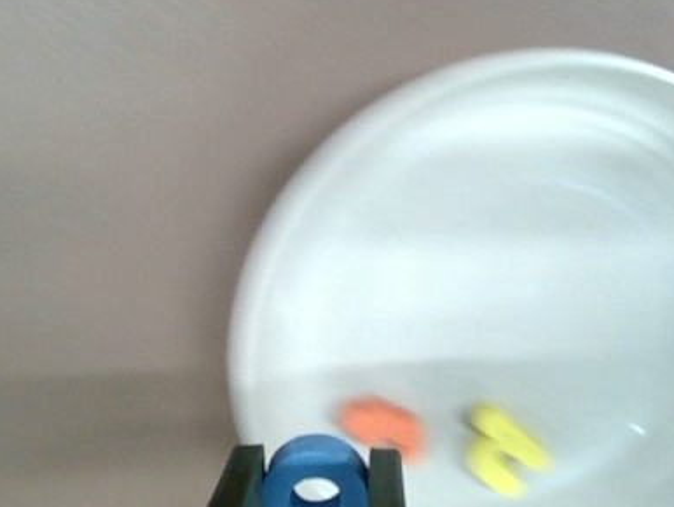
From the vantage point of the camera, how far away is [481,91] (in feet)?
0.667

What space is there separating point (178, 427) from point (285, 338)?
0.185ft

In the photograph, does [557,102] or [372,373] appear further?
[372,373]

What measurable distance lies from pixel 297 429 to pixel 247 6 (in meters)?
0.139

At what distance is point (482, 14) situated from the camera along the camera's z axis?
21.2 cm

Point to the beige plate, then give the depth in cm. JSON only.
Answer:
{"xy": [552, 172], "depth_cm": 22.0}

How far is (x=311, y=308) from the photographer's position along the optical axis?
0.731 ft

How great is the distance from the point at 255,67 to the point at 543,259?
0.115 m

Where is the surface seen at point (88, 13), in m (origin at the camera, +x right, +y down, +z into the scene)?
(-0.076, -0.074, 0.208)

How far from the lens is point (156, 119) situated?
0.711 feet

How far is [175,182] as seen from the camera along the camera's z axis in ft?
0.727

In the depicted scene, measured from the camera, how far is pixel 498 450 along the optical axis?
24.2cm

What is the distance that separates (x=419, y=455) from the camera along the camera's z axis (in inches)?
9.51

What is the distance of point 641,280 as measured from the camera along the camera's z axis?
0.758 feet

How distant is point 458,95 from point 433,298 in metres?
0.069

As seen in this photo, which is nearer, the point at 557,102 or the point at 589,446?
the point at 557,102

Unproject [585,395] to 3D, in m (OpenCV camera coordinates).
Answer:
(0.090, 0.051, 0.241)
